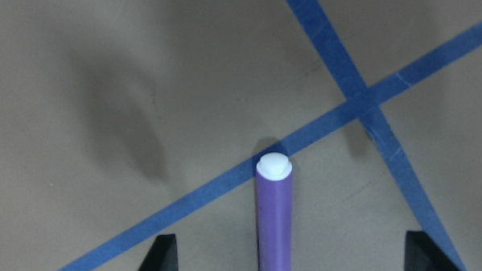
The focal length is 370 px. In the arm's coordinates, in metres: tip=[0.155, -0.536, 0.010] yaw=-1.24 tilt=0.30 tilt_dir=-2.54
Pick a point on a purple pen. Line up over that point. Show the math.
Purple pen: at (274, 177)
Spot straight below the gripper: (285, 226)
Gap right in the picture ≈ -0.005 m
Gap up in the picture ≈ 0.028 m
Picture right, in the arm's axes = (cos(yaw), sin(yaw)) = (cos(-1.24), sin(-1.24)) = (0.325, -0.946)
Picture up, in the arm's axes = (-sin(yaw), cos(yaw)) = (0.946, 0.325)
Move = gap right × picture right + gap up × picture up = -0.005 × (0.325, -0.946) + 0.028 × (0.946, 0.325) = (0.025, 0.014) m
Target = tip + move = (0.155, -0.536) + (0.025, 0.014) = (0.180, -0.522) m
Distance to move = √(0.025² + 0.014²) = 0.029 m
Lined up before the move (within 0.02 m)? 0.029 ≥ 0.02, so no
